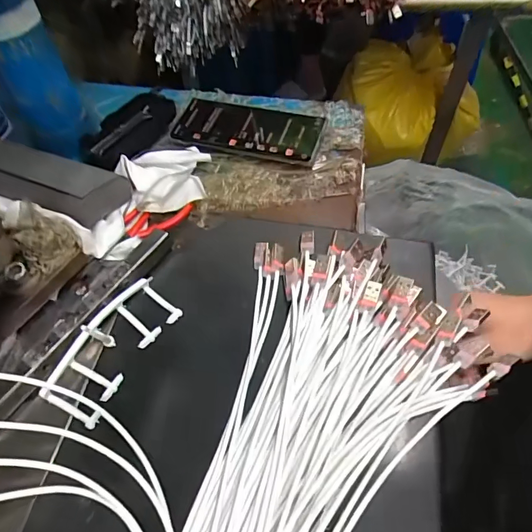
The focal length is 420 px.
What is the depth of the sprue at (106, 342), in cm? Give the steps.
Edge pixels: (151, 278), (51, 404)
Real span ≈ 12.5 cm
Span in pixels = sqrt((151 - 51)^2 + (404 - 278)^2) = 161 px
Distance from the camera = focal length * real span / span in pixels = 420 * 12.5 / 161 = 32.6 cm
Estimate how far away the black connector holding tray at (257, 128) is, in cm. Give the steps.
Edge pixels: (176, 121), (319, 142)
Real span ≈ 15.8 cm
Span in pixels = sqrt((319 - 176)^2 + (142 - 121)^2) = 145 px
Distance from the camera = focal length * real span / span in pixels = 420 * 15.8 / 145 = 45.8 cm
